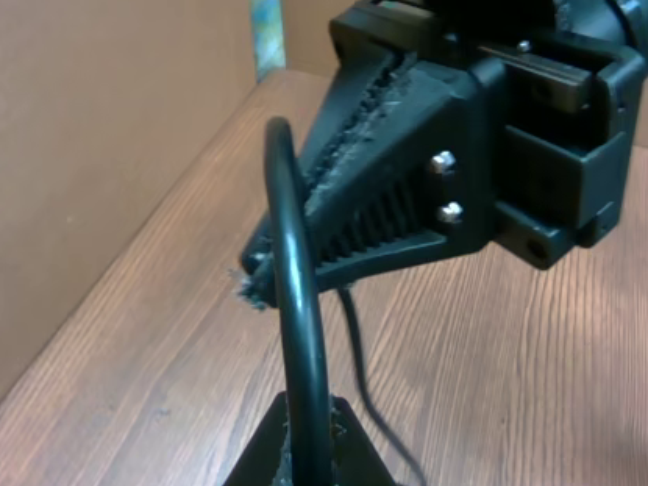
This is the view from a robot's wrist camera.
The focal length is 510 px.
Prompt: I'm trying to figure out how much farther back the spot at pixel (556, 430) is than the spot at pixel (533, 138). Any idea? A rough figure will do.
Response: Approx. 41 cm

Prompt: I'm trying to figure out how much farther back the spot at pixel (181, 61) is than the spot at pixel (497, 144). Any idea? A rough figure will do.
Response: Approx. 57 cm

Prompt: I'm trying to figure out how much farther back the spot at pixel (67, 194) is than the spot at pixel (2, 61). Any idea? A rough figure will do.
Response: Approx. 12 cm

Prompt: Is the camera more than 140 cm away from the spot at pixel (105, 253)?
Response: No

